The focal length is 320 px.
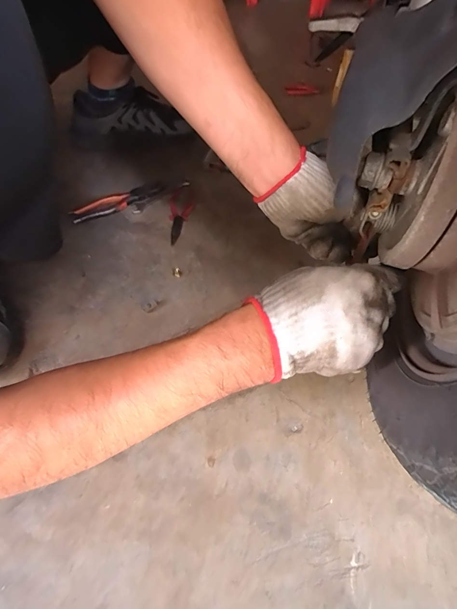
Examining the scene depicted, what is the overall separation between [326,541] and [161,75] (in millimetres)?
468

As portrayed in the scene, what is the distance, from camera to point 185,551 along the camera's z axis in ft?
0.990

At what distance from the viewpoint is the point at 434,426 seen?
165 millimetres

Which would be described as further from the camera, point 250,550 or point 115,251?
point 115,251

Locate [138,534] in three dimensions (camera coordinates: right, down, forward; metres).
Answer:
(-0.089, 0.226, 0.309)

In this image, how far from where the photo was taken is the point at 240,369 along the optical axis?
0.731 feet

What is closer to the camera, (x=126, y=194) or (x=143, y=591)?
(x=143, y=591)

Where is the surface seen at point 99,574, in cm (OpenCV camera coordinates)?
(-12.0, 25.1, 29.3)

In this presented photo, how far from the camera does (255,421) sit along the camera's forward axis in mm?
373

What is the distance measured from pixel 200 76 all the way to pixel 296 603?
0.474m

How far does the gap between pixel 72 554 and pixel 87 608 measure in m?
0.045

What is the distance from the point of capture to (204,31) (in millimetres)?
260

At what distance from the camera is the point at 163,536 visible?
1.013 ft

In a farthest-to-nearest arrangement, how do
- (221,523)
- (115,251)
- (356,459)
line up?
1. (115,251)
2. (356,459)
3. (221,523)

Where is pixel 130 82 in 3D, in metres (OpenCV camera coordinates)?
(-0.210, -0.478, 0.678)

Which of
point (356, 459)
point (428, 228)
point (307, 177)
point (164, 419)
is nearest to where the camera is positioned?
point (428, 228)

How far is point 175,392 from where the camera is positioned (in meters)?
0.214

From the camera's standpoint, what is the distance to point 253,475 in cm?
34.1

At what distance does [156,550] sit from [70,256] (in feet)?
1.442

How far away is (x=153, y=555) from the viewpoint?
301 millimetres

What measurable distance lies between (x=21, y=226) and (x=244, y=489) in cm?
33.6

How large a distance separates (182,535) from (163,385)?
0.197 metres
